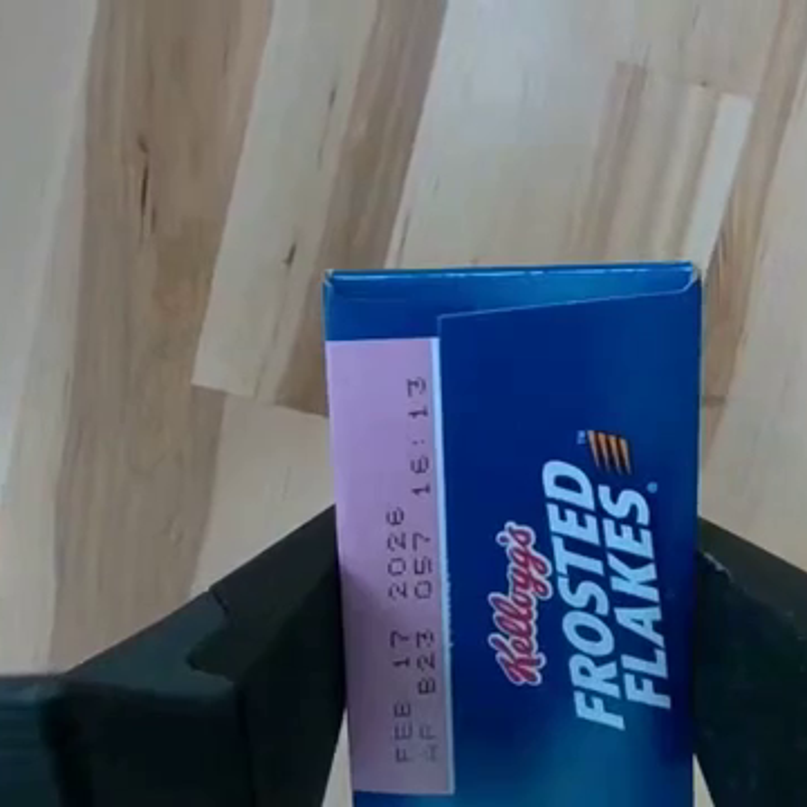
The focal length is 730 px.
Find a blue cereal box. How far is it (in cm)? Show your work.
Location: (514, 373)
Edge pixels: (339, 535), (693, 535)
Apparent size = 693 - 339 = 354 px
True size ≈ 4.0 cm
Distance from the camera = focal length * true size / apparent size = 730 * 4.0 / 354 = 8.2 cm
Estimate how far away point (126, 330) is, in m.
0.196
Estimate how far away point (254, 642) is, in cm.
6.5
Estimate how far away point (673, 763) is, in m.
0.085
